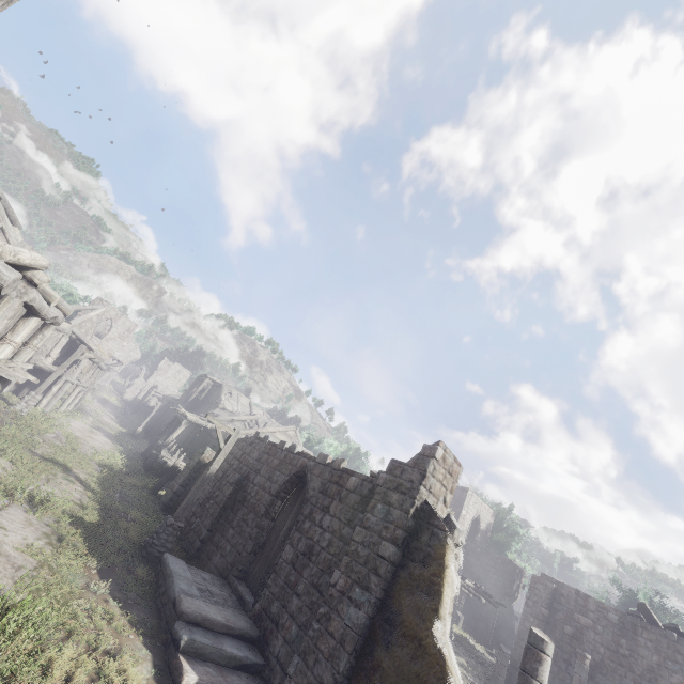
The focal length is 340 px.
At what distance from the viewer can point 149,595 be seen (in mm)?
9117

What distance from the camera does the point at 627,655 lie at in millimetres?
17438

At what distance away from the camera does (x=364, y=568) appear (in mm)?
7828

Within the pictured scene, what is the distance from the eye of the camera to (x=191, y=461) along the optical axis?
19125mm

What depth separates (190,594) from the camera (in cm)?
880

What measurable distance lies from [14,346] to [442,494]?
44.1 feet

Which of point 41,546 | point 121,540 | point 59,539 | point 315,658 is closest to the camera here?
point 315,658

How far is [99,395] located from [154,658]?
57107 millimetres

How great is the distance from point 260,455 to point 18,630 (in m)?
9.65

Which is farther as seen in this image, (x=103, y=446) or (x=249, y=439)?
(x=103, y=446)

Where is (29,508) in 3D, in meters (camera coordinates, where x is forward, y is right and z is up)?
(9.34, -8.54, -4.54)

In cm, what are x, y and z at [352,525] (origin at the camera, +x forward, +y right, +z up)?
(926, 27, -496)

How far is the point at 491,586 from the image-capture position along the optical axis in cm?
2903

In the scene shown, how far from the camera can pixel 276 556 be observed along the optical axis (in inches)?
430

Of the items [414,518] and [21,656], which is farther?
[414,518]

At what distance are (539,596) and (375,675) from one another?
67.2ft

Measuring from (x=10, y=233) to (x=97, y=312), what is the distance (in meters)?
15.4

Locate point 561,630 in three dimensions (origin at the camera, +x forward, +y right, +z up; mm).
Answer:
(19578, 12573, -16488)

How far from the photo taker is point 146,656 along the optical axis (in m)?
7.07

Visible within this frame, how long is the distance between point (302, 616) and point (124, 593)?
454 cm

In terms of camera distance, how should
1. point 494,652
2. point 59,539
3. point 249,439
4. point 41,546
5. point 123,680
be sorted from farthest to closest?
point 494,652 → point 249,439 → point 59,539 → point 41,546 → point 123,680

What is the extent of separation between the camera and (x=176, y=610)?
8109mm

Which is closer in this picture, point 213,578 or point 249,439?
point 213,578
